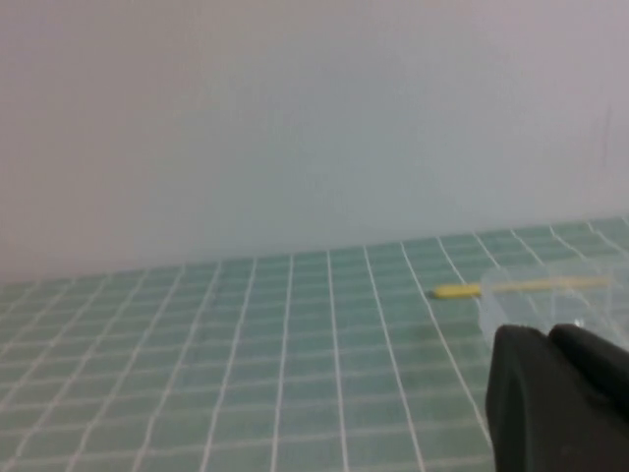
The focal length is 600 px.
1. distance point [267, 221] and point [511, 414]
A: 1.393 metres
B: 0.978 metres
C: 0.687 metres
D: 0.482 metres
C
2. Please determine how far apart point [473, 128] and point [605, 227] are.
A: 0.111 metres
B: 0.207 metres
B
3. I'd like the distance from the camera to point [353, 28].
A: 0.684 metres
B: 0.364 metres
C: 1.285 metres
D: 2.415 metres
A
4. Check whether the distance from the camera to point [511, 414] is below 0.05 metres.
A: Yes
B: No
B
